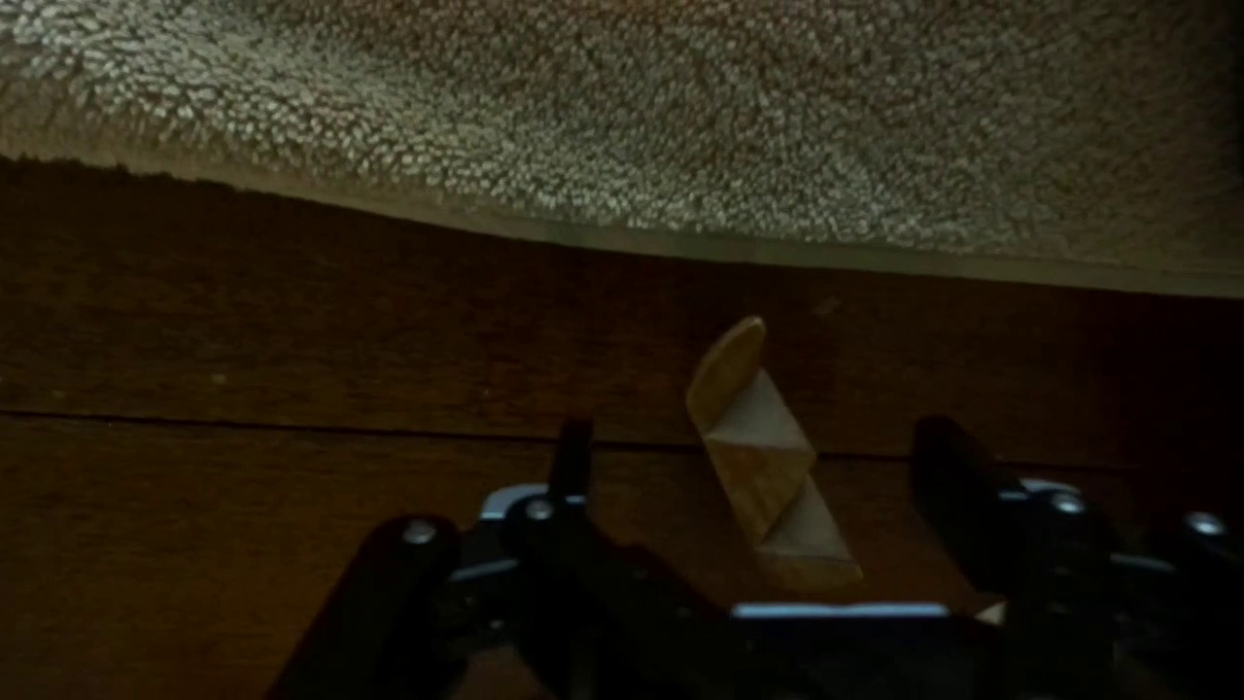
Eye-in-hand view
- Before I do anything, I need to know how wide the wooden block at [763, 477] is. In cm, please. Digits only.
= 2.5
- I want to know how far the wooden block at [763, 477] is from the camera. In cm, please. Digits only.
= 18.2
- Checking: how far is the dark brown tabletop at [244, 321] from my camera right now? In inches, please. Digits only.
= 6.5
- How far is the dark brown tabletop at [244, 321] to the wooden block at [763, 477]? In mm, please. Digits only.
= 130
